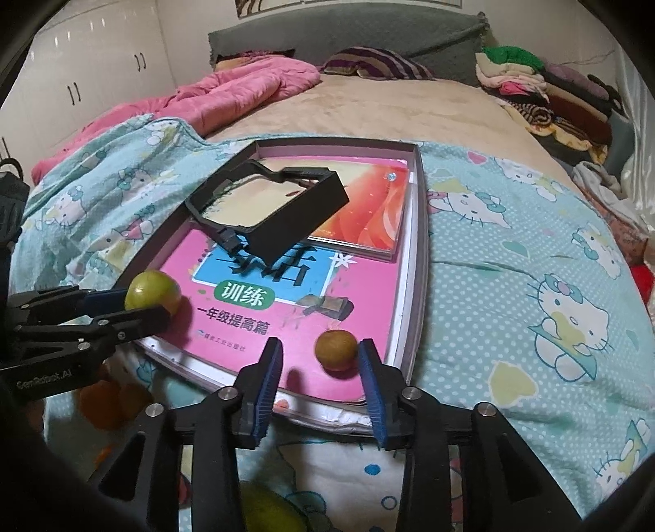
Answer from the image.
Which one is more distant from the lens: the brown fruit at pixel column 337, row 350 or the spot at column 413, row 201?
The spot at column 413, row 201 is further away.

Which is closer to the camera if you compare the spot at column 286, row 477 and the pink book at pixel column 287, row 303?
That would be the spot at column 286, row 477.

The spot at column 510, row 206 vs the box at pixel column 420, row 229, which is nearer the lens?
It looks like the box at pixel column 420, row 229 is nearer.

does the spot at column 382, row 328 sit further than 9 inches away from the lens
Nope

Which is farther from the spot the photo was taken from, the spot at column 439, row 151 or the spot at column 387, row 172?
The more distant is the spot at column 439, row 151.

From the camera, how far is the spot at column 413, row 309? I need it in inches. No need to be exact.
Looks like 5 inches.

